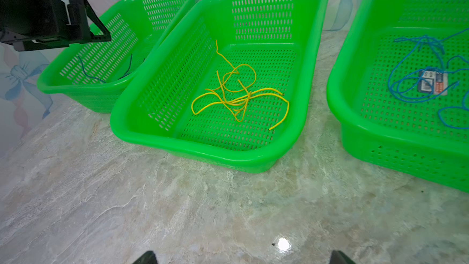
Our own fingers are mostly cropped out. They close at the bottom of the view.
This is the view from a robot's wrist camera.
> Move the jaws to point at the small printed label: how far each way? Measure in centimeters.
Right: 30.8 centimeters and up: 6.2 centimeters
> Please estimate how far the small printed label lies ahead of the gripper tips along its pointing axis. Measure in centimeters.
25.7 centimeters
